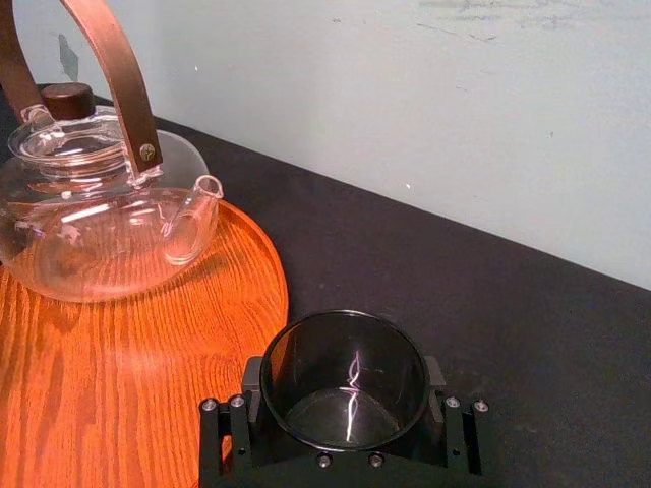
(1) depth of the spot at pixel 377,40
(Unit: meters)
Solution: about 0.331 meters
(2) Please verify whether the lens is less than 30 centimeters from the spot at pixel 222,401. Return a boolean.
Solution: true
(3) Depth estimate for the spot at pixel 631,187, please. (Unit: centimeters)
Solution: about 27.2 centimeters
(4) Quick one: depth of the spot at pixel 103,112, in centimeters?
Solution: about 26.4 centimeters
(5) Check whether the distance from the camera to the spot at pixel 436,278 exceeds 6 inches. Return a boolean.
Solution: true
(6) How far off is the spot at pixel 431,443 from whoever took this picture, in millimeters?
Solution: about 148 millimeters
